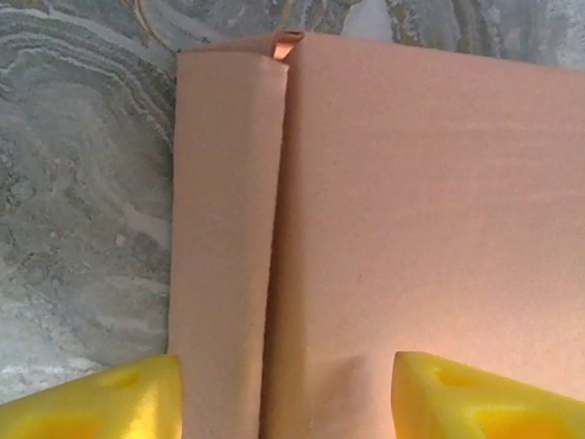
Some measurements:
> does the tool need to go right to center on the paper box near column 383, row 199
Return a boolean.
True
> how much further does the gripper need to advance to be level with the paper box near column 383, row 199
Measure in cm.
2.1
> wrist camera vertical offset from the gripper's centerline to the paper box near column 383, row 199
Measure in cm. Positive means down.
-2.6
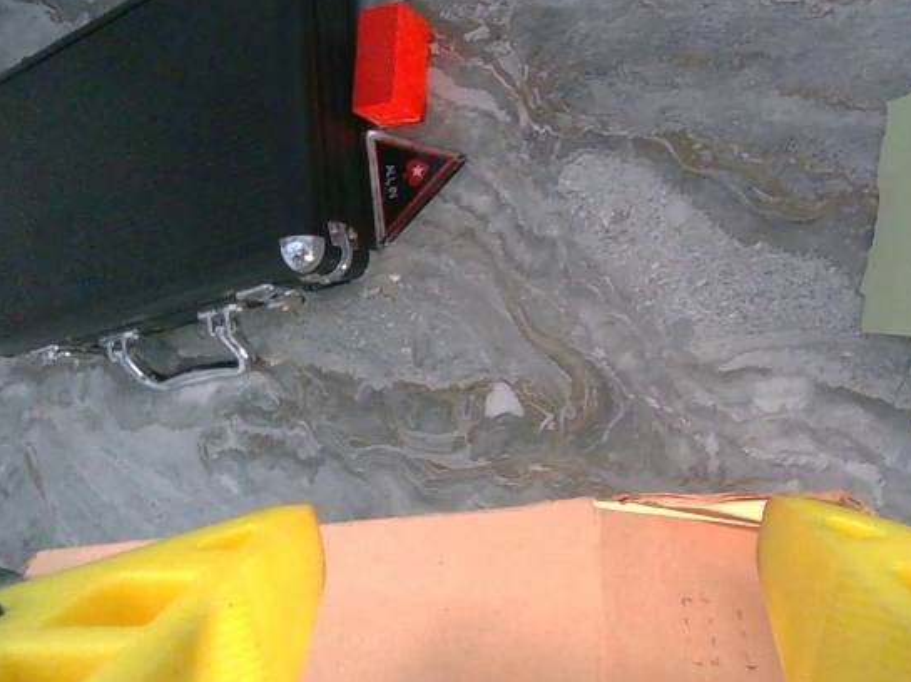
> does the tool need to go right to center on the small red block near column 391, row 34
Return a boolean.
False
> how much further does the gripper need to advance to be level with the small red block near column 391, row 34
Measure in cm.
31.1
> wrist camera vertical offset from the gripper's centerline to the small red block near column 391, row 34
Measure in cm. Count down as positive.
-4.5
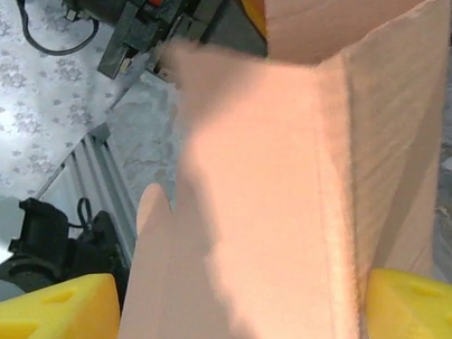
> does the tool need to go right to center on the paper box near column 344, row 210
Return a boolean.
True
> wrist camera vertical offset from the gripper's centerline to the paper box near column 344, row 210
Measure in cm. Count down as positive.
-2.9
